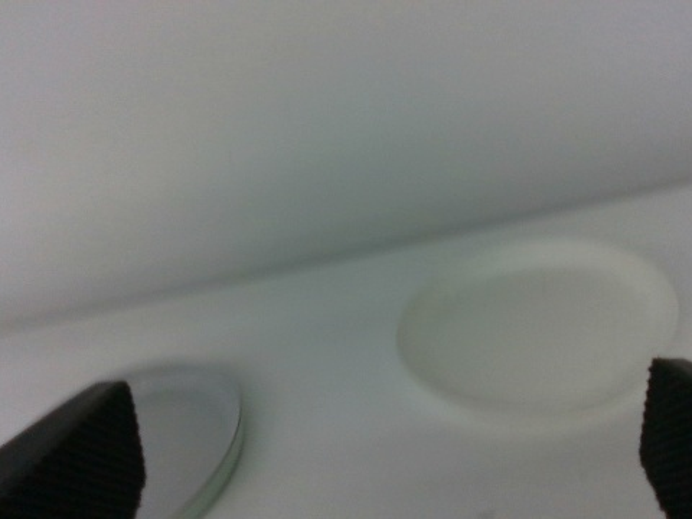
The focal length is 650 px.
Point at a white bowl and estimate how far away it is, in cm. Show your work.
Position in the image: (539, 335)
Opposite edges: (398, 327), (676, 327)
Size in the image = 676 - 398 = 278 px
Real size ~ 19.0 cm
Distance from the camera = focal length * real size / size in the image = 650 * 19.0 / 278 = 44.4 cm
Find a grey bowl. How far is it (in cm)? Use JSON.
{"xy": [185, 423], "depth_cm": 45.3}
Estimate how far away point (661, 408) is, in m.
0.11
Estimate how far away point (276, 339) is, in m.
0.54
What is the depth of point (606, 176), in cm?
63.9
